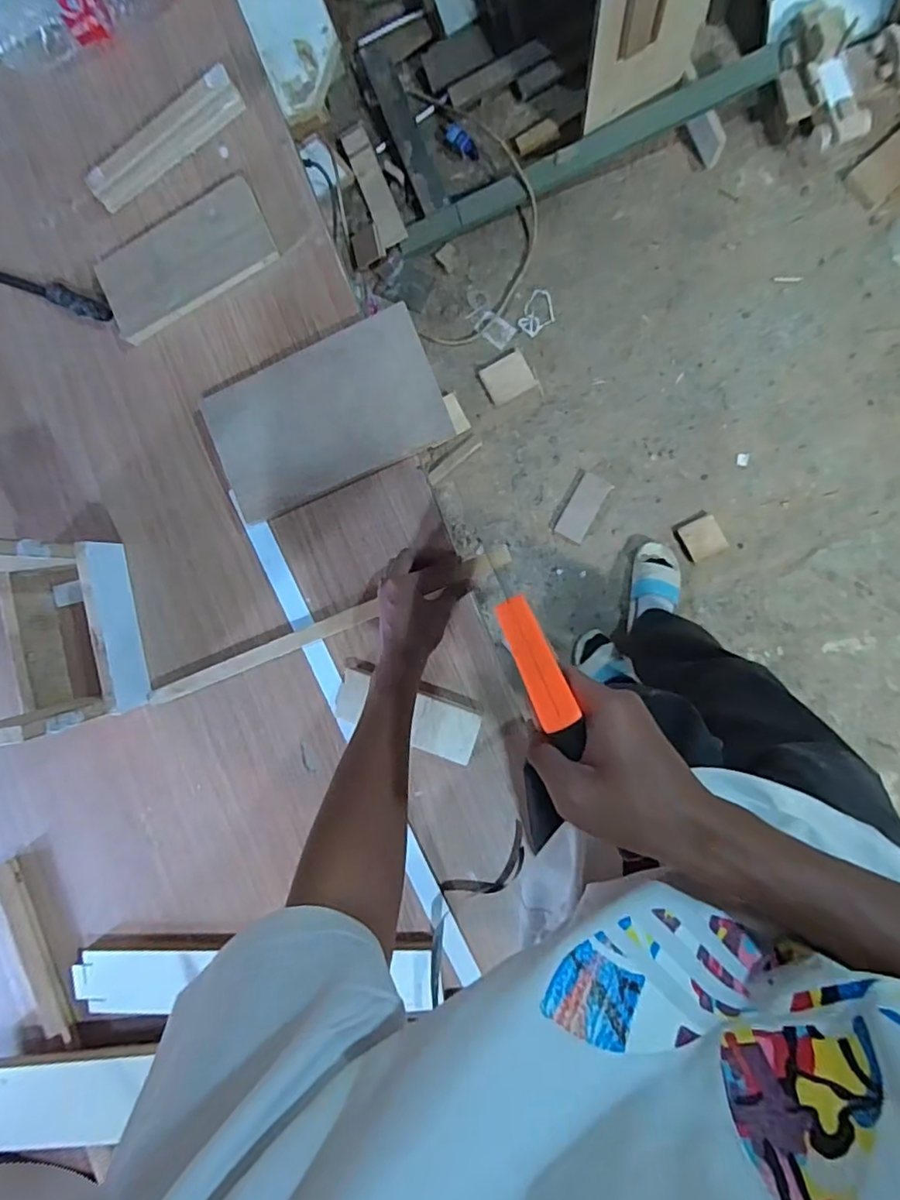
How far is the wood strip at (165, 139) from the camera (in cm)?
65.4
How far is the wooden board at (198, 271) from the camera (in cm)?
67.0
